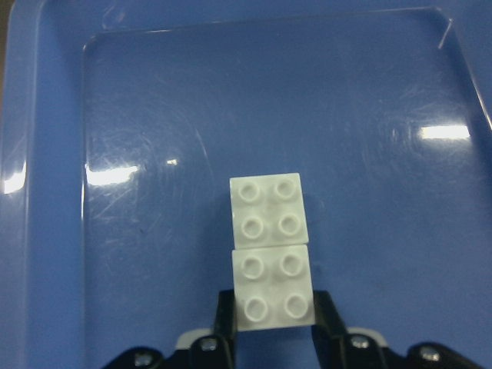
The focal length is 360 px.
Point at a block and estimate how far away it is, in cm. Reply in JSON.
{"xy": [267, 204], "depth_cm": 15.8}
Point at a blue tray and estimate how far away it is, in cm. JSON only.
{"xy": [139, 104], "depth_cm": 19.3}
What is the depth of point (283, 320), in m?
0.142
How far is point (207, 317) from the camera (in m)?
0.162
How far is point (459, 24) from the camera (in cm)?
20.9
